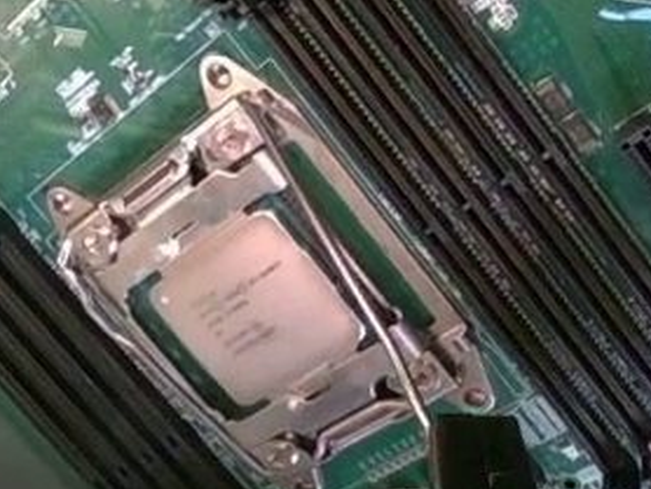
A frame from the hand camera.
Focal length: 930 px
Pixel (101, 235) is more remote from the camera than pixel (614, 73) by 4.7 cm.
